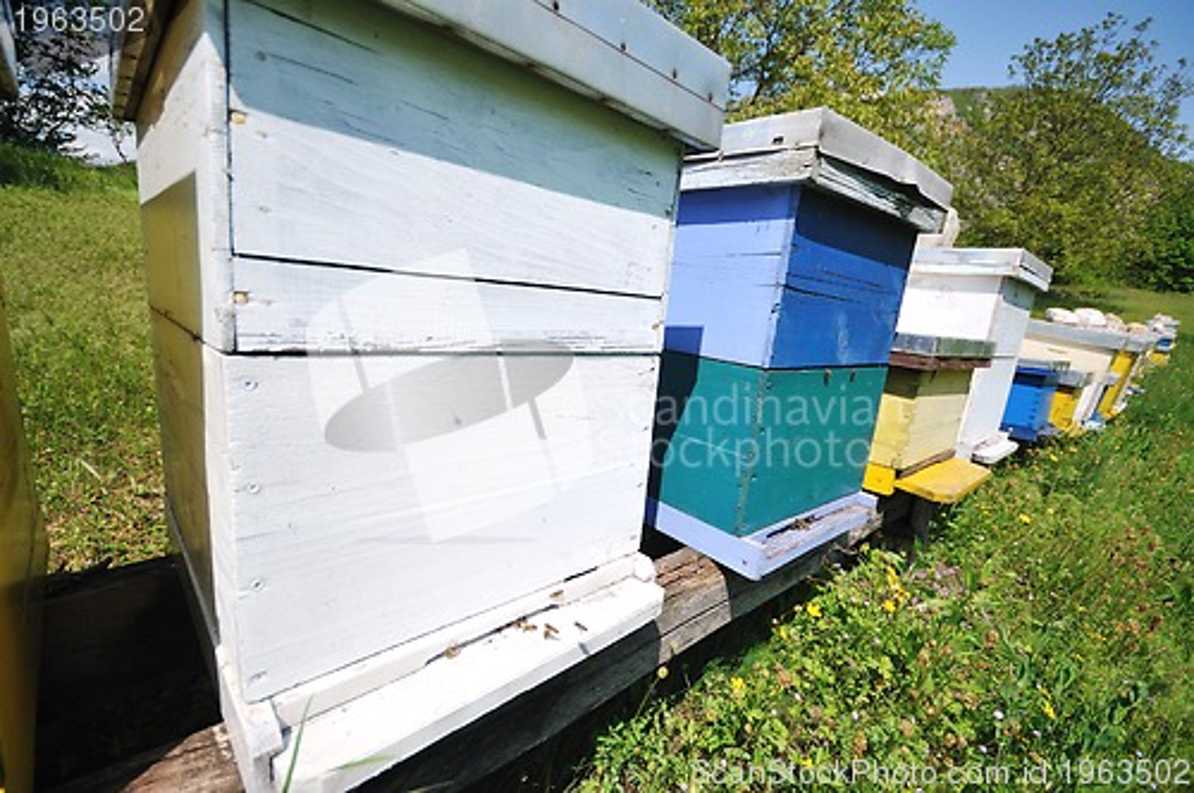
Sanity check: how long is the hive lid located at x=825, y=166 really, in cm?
Around 45.4 centimeters.
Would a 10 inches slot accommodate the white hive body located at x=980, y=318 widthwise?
No.
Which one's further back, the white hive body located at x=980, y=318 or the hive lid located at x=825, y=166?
The white hive body.
